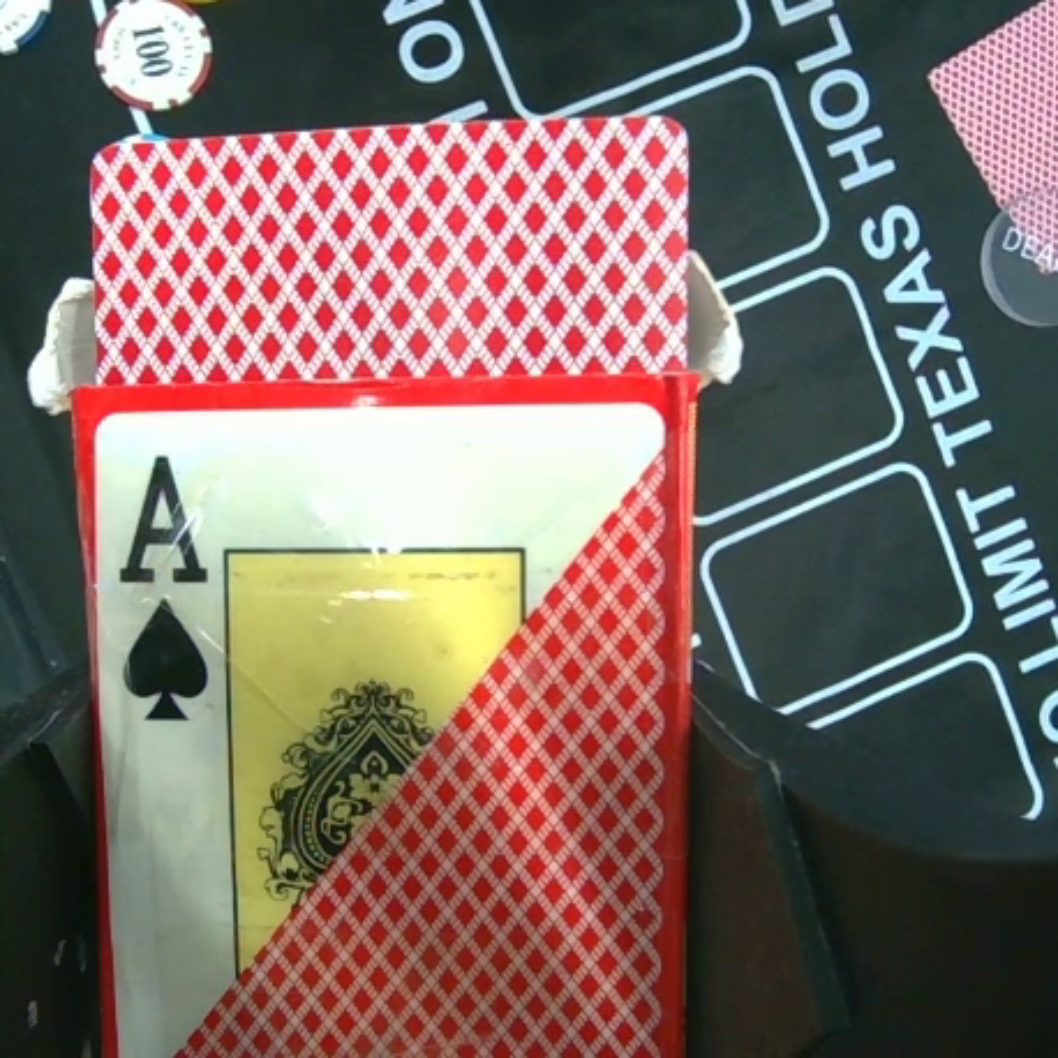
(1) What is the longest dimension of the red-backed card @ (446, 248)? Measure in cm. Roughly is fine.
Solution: 6 centimeters.
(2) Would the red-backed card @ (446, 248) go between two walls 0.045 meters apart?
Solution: yep
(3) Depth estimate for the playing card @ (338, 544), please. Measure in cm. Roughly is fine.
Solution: Around 10 centimeters.
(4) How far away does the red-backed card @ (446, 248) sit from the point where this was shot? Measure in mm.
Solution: It's 103 millimeters away.
